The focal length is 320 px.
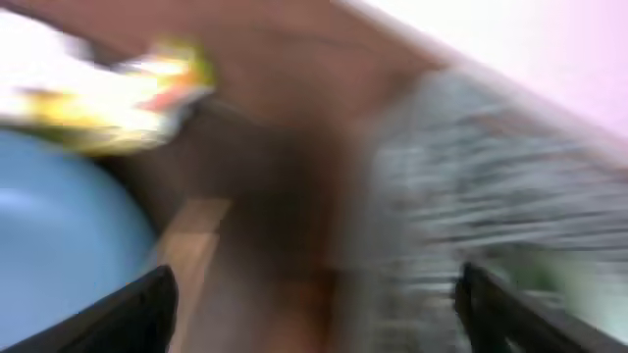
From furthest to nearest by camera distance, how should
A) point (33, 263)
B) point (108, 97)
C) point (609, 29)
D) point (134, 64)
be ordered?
point (609, 29)
point (134, 64)
point (108, 97)
point (33, 263)

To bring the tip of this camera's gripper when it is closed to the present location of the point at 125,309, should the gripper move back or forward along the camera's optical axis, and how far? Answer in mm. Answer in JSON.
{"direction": "back", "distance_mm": 23}

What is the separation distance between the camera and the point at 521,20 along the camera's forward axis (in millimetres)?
352

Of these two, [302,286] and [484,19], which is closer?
[302,286]

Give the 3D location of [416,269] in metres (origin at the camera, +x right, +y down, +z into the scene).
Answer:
(0.072, 0.065, 0.218)

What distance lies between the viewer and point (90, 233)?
7.90 inches

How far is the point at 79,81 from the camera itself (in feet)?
0.72

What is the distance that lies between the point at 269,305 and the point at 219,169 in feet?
0.37

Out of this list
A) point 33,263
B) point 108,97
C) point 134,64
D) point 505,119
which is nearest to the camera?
point 33,263

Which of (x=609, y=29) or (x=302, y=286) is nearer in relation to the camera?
(x=302, y=286)

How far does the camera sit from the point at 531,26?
14.04 inches

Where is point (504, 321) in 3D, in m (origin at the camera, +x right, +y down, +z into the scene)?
(0.045, 0.034, 0.073)

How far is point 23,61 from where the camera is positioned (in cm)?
20.1

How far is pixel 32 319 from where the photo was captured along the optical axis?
18.5 centimetres

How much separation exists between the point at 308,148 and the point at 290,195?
1.98 inches

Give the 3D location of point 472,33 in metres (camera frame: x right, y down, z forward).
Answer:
(0.195, -0.171, 0.381)

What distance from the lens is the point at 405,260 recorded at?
0.23m

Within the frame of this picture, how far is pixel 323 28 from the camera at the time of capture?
35.0 centimetres

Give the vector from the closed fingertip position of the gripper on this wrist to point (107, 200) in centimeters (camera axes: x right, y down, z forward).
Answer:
(-12.2, -2.0, 9.5)

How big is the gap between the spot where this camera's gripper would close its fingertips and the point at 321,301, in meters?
0.17

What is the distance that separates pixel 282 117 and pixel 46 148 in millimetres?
176

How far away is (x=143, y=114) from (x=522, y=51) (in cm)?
42.5

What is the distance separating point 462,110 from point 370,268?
0.536 feet

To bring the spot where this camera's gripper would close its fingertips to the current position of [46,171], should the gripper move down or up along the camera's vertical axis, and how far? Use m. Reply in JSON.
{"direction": "up", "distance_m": 0.037}

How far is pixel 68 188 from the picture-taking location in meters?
0.19

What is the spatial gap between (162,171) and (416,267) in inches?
7.77
